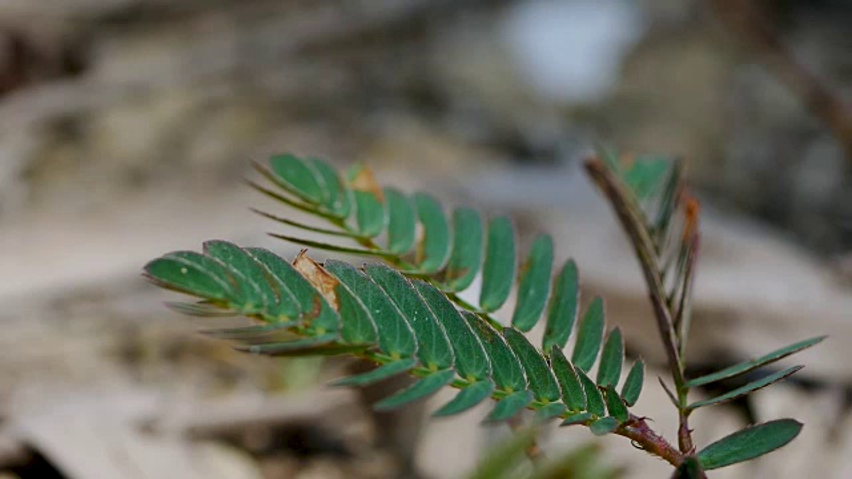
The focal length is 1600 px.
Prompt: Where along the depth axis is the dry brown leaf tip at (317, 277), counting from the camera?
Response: Approximately 10.1 centimeters

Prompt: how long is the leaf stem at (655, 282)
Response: Approximately 2.4 centimeters

